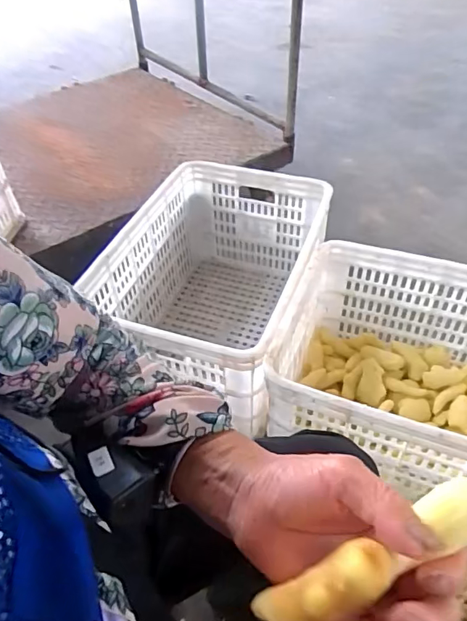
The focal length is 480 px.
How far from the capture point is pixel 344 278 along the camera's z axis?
930 mm

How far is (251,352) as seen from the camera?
716 mm

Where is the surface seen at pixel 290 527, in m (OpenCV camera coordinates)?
(0.031, 0.118, 0.258)

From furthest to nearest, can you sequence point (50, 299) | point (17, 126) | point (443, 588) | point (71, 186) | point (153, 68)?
point (153, 68), point (17, 126), point (71, 186), point (50, 299), point (443, 588)

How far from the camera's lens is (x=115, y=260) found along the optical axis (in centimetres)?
90.4

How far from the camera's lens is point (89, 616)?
30.7 centimetres

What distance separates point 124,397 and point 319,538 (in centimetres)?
15.1

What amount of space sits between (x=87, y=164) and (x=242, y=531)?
45.99 inches

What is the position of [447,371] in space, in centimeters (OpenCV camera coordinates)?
(41.1, 11.7, 91.5)

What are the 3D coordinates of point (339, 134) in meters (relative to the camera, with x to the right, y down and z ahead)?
(0.377, -0.626, 1.713)

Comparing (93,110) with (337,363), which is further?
(93,110)

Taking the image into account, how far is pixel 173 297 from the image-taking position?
1185 mm

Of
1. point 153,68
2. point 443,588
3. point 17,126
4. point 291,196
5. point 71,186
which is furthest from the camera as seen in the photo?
point 153,68

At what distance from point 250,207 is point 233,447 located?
90.7cm

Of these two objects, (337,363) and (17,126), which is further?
(17,126)

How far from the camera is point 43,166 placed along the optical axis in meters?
1.251

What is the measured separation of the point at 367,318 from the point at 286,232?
0.303 meters

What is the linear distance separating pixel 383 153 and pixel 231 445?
157.3cm

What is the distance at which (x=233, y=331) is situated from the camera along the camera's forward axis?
1106mm

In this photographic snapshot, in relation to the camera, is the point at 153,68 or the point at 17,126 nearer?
the point at 17,126

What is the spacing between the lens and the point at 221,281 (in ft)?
4.010

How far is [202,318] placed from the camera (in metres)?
1.132

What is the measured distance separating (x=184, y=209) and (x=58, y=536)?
3.031 ft
